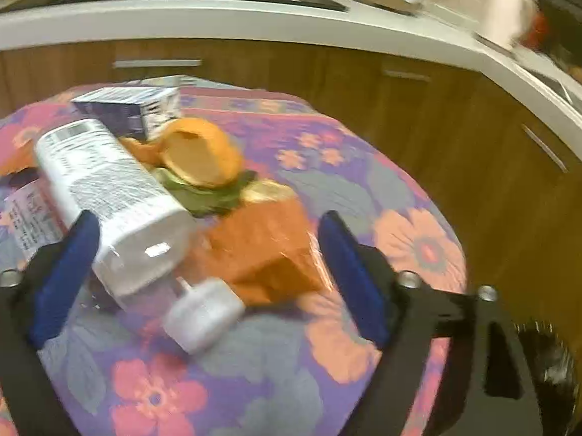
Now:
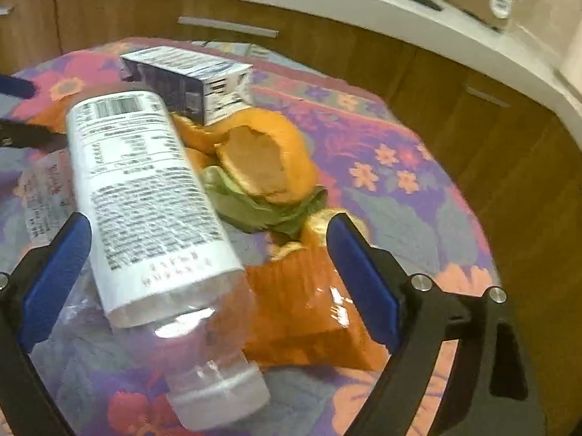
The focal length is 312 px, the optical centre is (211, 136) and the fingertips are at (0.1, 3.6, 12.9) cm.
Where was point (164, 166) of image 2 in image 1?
[115, 158]
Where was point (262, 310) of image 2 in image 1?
[218, 259]
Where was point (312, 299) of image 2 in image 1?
[253, 241]
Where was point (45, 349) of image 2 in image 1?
[52, 341]
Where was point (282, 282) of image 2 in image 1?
[228, 234]
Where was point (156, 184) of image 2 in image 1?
[113, 170]
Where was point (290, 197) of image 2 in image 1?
[224, 178]
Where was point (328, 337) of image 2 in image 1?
[277, 270]
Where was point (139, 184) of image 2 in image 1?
[101, 173]
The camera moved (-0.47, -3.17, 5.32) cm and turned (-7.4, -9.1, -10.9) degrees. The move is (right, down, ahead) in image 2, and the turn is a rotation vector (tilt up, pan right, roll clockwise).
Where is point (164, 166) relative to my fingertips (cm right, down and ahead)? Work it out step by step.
Match in image 1: (115, 158)
Lens distortion: small
With the camera's turn undone = (115, 158) rotated by (7.4, 9.1, 10.9) degrees = (168, 104)
Disparity in y = 104 − 166 = -62 px
Pixels from centre = 104 − 136 = -32 px
Depth = (focal length × move down − pixels from centre × move ahead) ÷ disparity = (312 × (-3.17) − (-32) × 5.32) ÷ (-62) = (-989.04 − (-170.24)) ÷ (-62) = -818.8 ÷ (-62) = 13.2 cm
Right of the camera = (x − centre x) × depth ÷ focal length = (164 − 211) × 13.2 ÷ 312 = -2.0 cm
Down from the camera = (y − centre y) × depth ÷ focal length = (166 − 136) × 13.2 ÷ 312 = 1.3 cm
From the fingertips = (right, down, depth) − fingertips = (-2.0, 1.3, 13.2) − (0.1, 3.6, 12.9) = (-2.1, -2.3, 0.3) cm
Is that point where the fingertips would close? no
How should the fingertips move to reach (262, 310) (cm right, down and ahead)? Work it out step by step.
Match in image 1: (218, 259)
Lens distortion: too large to triangulate
Depth by eye ≈ 13.5 cm
Right of the camera ≈ 2.5 cm
Down from the camera ≈ 8.6 cm
From the fingertips = (right, down, depth) − fingertips = (2.5, 8.6, 13.5) − (0.1, 3.6, 12.9) = (2.4, 5.0, 0.6) cm
Is that point where the fingertips would close? no
